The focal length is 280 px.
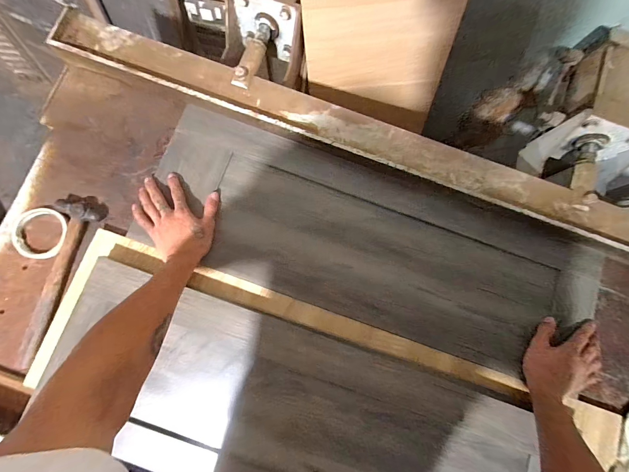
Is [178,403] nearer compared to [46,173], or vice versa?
[178,403]

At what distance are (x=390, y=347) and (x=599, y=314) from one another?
16.07 inches

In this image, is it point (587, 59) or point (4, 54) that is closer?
point (587, 59)

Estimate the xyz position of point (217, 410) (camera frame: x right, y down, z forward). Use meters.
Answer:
(-0.155, 0.280, 0.456)

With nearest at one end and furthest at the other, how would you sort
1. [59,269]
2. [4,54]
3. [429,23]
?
1. [59,269]
2. [429,23]
3. [4,54]

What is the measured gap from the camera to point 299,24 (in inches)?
21.23

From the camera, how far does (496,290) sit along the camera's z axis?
52.5 cm

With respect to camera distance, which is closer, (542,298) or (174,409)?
(174,409)

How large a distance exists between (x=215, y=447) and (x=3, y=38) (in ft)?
5.949

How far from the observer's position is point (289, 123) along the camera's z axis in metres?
0.528

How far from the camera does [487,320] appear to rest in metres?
0.520

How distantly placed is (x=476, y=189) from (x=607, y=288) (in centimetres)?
30.8

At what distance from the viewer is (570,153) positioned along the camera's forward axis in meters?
0.595

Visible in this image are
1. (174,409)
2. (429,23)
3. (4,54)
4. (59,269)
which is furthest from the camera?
(4,54)

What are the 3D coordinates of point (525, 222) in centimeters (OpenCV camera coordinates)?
(38.0, -2.5, 51.1)

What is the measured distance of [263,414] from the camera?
0.461m

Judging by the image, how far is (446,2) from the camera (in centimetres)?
52.1

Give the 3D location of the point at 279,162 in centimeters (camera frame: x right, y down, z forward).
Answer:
(-6.5, -13.7, 53.3)

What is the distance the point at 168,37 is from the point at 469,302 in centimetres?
105.5

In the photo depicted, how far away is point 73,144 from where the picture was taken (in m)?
0.539

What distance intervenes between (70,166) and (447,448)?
32.71 inches

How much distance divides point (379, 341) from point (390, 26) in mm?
607

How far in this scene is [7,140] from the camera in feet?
4.526
